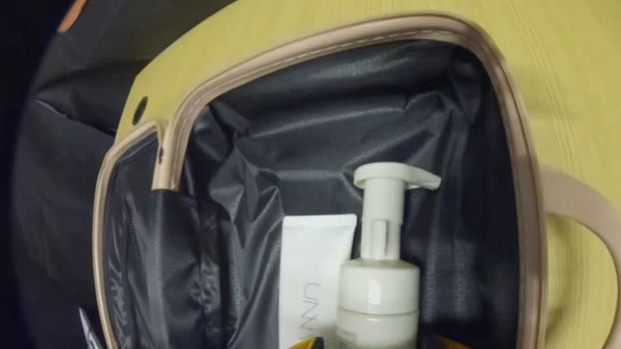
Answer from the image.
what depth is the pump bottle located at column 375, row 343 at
112 mm
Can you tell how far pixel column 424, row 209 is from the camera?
159 mm
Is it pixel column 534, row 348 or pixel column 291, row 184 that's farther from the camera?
Pixel column 291, row 184
